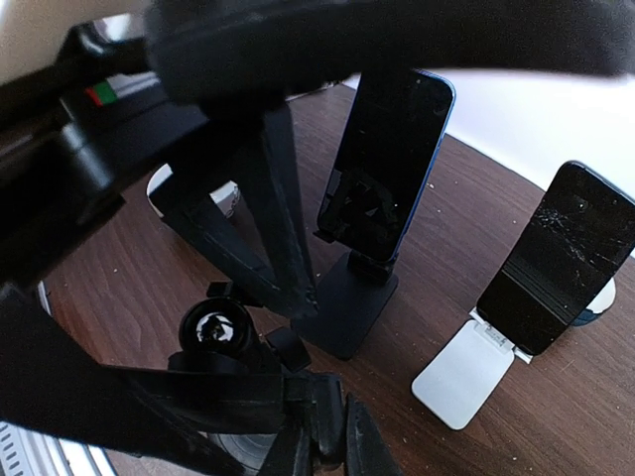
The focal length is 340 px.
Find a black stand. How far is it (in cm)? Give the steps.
Location: (358, 287)
Opposite edges: (321, 281), (377, 317)
Span in the image = √((377 − 321)² + (317 − 281)²) = 67 px
Real span ≈ 7.0 cm
Distance from the camera = focal length × real span / span in the image = 340 × 7.0 / 67 = 35.5 cm
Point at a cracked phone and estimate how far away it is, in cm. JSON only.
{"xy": [576, 242], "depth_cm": 17.5}
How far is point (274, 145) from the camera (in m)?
0.092
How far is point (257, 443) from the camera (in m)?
0.235
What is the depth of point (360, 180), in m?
0.251
